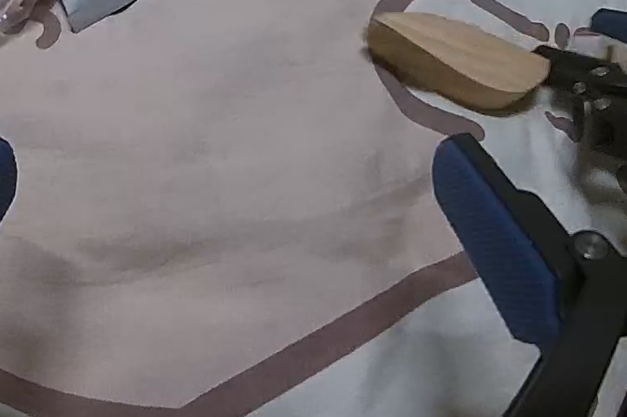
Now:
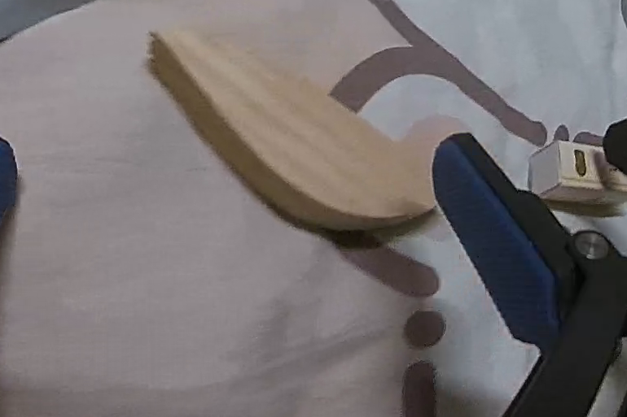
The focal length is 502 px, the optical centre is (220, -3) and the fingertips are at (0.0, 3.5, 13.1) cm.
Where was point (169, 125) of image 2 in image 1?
[268, 40]
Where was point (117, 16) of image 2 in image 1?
out of view
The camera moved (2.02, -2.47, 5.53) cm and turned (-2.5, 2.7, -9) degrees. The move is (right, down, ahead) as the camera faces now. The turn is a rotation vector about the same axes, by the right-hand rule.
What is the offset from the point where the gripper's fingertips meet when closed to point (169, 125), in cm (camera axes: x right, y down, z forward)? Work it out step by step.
Same point in image 1: (268, 40)
Lens distortion: small
Without the rotation = (268, 40) rotated by (2.5, -2.7, 9) degrees = (239, 23)
Disparity in y = 23 - 125 = -102 px
Pixels from centre = 23 - (-3) = 26 px
Depth = (focal length * move down - pixels from centre * move ahead) / disparity = (502 * (-2.47) - 26 * 5.53) / (-102) = (-1239.94 - 143.78) / (-102) = -1383.72 / (-102) = 13.6 cm
Right of the camera = (x - centre x) * depth / focal length = (169 - 220) * 13.6 / 502 = -1.4 cm
Down from the camera = (y - centre y) * depth / focal length = (125 - (-3)) * 13.6 / 502 = 3.5 cm
From the fingertips = (right, down, depth) - fingertips = (-1.4, 3.5, 13.6) - (0.0, 3.5, 13.1) = (-1.4, 0.0, 0.5) cm
Between the fingers? yes
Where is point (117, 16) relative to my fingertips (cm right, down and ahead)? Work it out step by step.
Same point in image 1: out of view, so can't triangulate
Estimated depth ~ 15.1 cm
Right of the camera = (x - centre x) * depth / focal length = (117 - 220) * 15.1 / 502 = -3.1 cm
Down from the camera = (y - centre y) * depth / focal length = (16 - (-3)) * 15.1 / 502 = 0.6 cm
From the fingertips = (right, down, depth) - fingertips = (-3.1, 0.6, 15.1) - (0.0, 3.5, 13.1) = (-3.1, -2.9, 2.0) cm
Between the fingers? no
